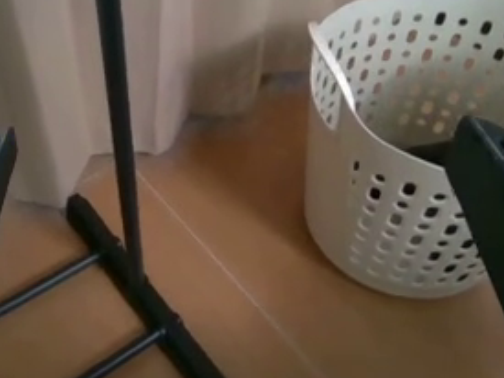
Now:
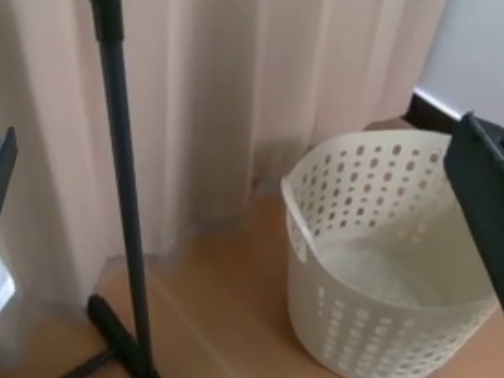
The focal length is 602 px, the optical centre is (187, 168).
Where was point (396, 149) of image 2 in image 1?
[440, 17]
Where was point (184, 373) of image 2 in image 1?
[180, 282]
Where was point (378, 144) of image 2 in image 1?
[418, 11]
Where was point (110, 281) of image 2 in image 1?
[94, 181]
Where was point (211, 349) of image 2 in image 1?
[213, 256]
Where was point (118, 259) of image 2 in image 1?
[104, 157]
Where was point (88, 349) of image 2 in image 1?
[66, 253]
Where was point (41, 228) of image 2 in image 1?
[6, 93]
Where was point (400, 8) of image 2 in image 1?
out of view
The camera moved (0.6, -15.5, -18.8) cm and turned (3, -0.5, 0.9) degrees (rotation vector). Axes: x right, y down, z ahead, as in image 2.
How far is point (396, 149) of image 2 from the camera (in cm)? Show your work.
Same point in image 1: (440, 17)
Lens distortion: small
Corrected for the turn = (440, 17) rotated by (-3, 0.5, -0.9) degrees = (441, 46)
Disparity in y = 46 - 149 = -103 px
Pixels from centre = 46 - 168 = -122 px
Depth = (focal length · move down - pixels from centre · move ahead) / disparity = (602 · (-15.5) - (-122) · (-18.8)) / (-103) = (-9331 - 2293.6) / (-103) = -11624.6 / (-103) = 112.9 cm
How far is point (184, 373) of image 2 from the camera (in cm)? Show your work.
Same point in image 1: (180, 282)
Lens distortion: small
Corrected for the turn = (180, 282) rotated by (-3, 0.5, -0.9) degrees = (187, 315)
Disparity in y = 315 - 373 = -58 px
Pixels from centre = 315 - 168 = 147 px
Depth = (focal length · move down - pixels from centre · move ahead) / disparity = (602 · (-15.5) - 147 · (-18.8)) / (-58) = (-9331 - (-2763.6)) / (-58) = -6567.4 / (-58) = 113.2 cm
